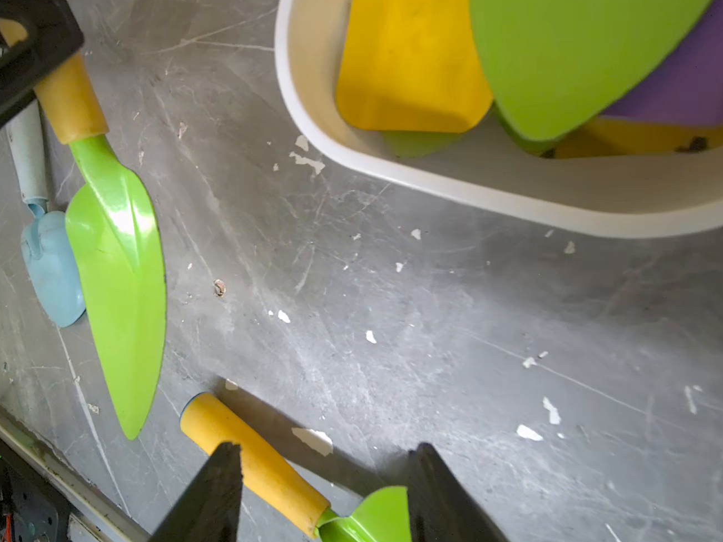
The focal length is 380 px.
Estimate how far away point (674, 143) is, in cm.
11.4
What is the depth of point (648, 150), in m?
0.120
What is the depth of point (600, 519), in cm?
15.7
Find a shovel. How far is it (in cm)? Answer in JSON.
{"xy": [367, 537], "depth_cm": 17.6}
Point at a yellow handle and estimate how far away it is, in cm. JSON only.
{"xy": [212, 424], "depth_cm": 21.9}
